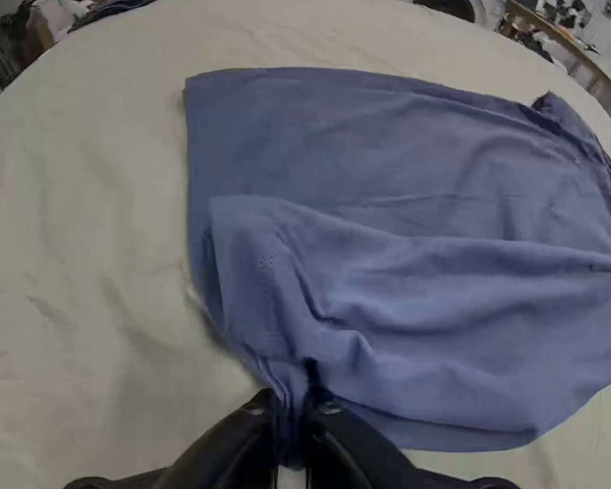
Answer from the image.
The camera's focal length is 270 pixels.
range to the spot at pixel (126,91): 20.5 cm.
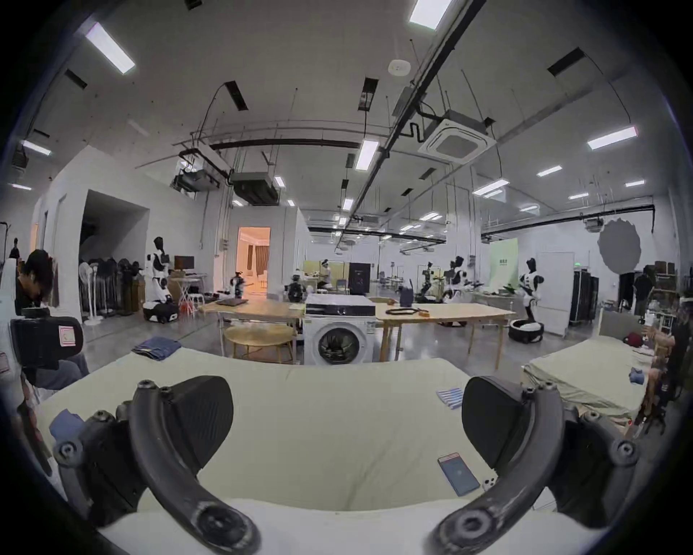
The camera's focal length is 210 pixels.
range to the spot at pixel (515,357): 224.1 cm.
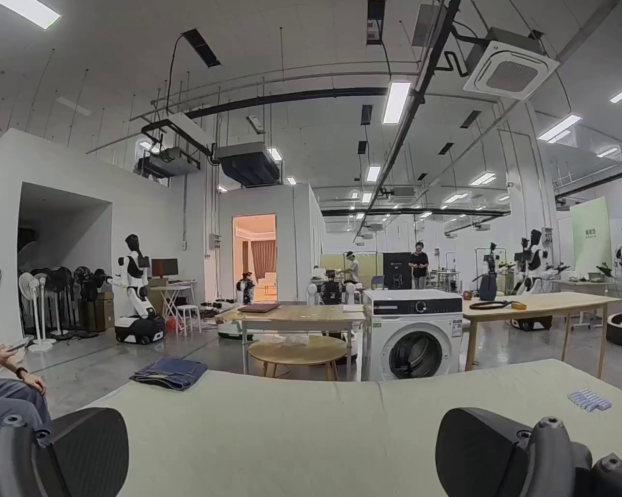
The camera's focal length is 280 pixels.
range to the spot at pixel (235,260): 694.6 cm.
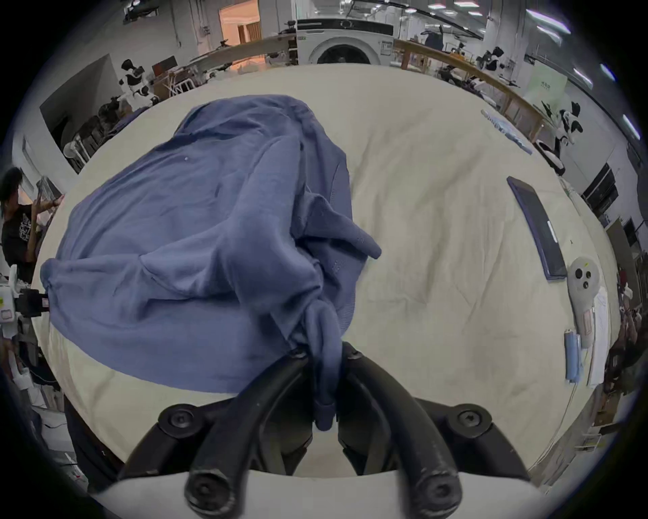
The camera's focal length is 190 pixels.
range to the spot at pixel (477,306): 12.2 cm.
